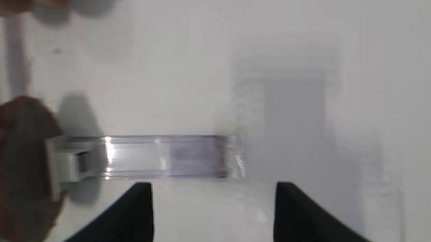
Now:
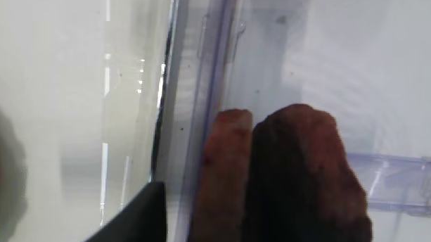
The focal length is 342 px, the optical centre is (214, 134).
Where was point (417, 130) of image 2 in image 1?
[187, 114]
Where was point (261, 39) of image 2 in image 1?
[50, 66]
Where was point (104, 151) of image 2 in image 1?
out of view
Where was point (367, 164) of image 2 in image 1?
[153, 143]
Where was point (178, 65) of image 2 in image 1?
out of view
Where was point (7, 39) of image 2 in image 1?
out of view
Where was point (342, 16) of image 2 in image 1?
[104, 44]
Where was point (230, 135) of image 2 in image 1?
out of view
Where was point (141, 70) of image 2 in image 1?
out of view
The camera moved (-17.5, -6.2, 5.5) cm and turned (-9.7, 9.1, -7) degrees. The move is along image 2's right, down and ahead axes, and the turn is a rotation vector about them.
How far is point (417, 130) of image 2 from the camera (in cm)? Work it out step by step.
Same point in image 1: (187, 114)
Lens distortion: small
Without the rotation = (187, 114) rotated by (9.7, -9.1, 7) degrees = (136, 47)
Shift in x = 136 - 417 = -281 px
Pixels from centre = 136 - 214 = -78 px
Depth = (focal length · move right - pixels from centre · move ahead) / shift = (342 · (-17.5) - (-78) · 5.5) / (-281) = (-5985 - (-429)) / (-281) = -5556 / (-281) = 19.8 cm
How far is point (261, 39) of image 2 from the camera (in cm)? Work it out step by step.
Same point in image 1: (50, 66)
Lens distortion: small
Without the rotation = (50, 66) rotated by (9.7, -9.1, 7) degrees = (-20, -34)
Shift in x = -20 - 261 = -281 px
Pixels from centre = -20 - 214 = -234 px
Depth = (focal length · move right - pixels from centre · move ahead) / shift = (342 · (-17.5) - (-234) · 5.5) / (-281) = (-5985 - (-1287)) / (-281) = -4698 / (-281) = 16.7 cm
